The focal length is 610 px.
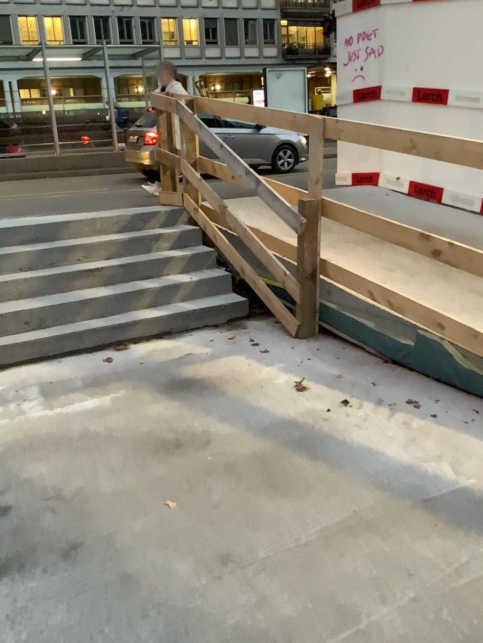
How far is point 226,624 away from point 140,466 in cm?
109

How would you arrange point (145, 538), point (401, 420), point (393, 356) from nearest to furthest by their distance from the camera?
point (145, 538), point (401, 420), point (393, 356)

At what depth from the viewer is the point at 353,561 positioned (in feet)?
6.86

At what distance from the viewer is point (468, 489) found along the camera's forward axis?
247 centimetres

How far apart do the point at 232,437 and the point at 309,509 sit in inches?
29.5

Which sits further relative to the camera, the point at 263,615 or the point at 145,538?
the point at 145,538

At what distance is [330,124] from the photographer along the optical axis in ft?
12.6

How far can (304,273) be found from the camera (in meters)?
4.29

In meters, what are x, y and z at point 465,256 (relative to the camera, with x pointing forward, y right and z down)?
(3.18, 1.16, -0.34)

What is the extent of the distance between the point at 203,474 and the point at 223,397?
0.91 m

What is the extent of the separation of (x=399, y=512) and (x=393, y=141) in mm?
2005

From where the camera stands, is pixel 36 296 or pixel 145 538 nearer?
pixel 145 538

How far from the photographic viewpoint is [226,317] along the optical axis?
4.87 metres

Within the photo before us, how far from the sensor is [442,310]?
3481mm

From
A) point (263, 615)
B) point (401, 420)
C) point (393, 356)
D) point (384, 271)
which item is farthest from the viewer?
point (384, 271)

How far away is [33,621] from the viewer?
192cm

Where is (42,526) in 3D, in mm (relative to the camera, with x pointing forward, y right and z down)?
(2406, -782, 806)

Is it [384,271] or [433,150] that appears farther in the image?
[384,271]

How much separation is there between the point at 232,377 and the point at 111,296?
145 cm

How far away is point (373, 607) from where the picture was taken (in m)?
1.88

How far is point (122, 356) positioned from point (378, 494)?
7.75 ft

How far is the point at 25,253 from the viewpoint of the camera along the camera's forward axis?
4.93 metres

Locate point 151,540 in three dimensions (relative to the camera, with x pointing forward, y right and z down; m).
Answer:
(2.27, -0.33, 0.81)
